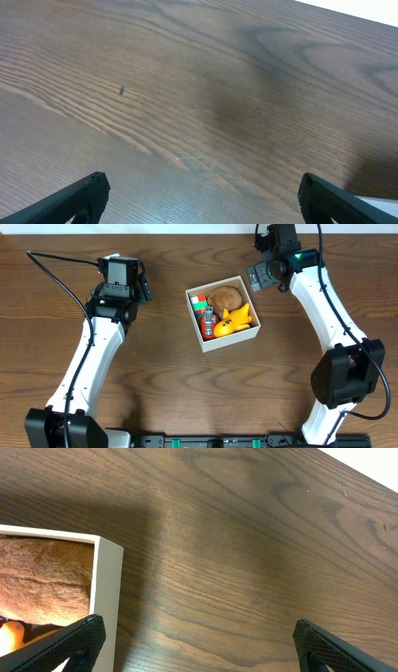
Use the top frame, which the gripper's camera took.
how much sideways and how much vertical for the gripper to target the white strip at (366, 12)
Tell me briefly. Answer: Roughly 28.5 cm to the right and 7.5 cm up.
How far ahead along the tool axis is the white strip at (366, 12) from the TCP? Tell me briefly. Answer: Close to 31.2 cm.
